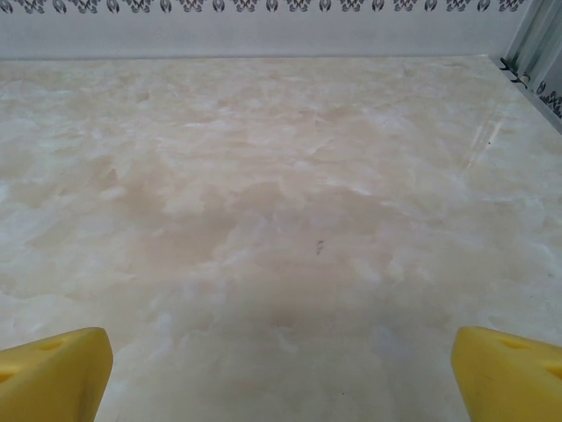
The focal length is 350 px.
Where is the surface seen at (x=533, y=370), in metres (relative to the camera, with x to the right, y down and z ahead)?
(0.050, 0.031, 0.067)

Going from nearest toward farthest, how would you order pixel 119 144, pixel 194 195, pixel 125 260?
pixel 125 260, pixel 194 195, pixel 119 144

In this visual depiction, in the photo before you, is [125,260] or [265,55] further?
[265,55]

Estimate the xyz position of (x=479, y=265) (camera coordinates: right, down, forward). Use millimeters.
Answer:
(118, 30, 204)

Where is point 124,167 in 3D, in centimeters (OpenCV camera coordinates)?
(-12.0, -3.6, 26.2)

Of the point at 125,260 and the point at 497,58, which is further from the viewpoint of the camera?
the point at 497,58

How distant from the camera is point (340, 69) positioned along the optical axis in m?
0.371

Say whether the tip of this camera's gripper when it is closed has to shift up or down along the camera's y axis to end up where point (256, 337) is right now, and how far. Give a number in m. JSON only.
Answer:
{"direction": "down", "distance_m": 0.027}

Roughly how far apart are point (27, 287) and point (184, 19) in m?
0.336

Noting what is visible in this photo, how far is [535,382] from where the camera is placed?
0.065 metres

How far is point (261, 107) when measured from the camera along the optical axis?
31.8 centimetres

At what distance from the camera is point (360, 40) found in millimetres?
411

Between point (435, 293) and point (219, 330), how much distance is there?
4.69 inches

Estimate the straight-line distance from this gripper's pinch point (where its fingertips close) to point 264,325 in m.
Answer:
0.089

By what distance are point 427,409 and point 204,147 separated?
22.8 centimetres

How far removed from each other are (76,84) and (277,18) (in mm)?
230

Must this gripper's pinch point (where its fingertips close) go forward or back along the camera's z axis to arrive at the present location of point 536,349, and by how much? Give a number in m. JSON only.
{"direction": "back", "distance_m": 0.018}

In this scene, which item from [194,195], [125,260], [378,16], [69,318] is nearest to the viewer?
[69,318]

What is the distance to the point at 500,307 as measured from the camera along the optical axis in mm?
186

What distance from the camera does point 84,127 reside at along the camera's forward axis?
298mm

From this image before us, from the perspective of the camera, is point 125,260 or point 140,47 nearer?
point 125,260

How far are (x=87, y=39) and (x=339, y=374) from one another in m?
0.451

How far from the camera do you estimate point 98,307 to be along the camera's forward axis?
0.186 m

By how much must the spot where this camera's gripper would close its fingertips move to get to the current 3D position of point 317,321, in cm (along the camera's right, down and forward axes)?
(1.8, 2.0, 8.7)

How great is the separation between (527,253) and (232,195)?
19.1 cm

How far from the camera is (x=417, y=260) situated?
20.6 centimetres

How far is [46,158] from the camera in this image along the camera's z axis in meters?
0.270
